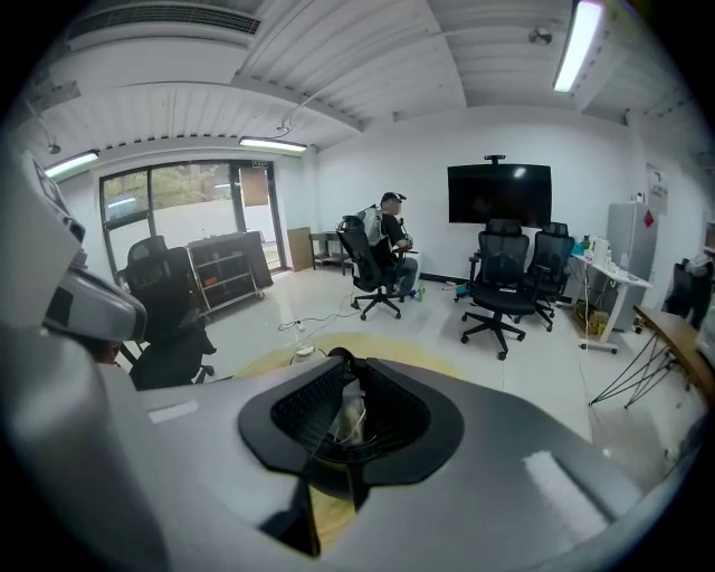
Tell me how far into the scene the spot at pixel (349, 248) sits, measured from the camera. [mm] ~1667mm
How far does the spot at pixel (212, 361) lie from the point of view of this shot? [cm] ~125.2cm
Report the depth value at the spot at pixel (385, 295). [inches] ~79.2in
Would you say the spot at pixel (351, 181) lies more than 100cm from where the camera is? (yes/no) Yes
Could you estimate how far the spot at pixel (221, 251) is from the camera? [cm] ~198.0cm
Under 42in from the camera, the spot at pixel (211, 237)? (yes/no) No
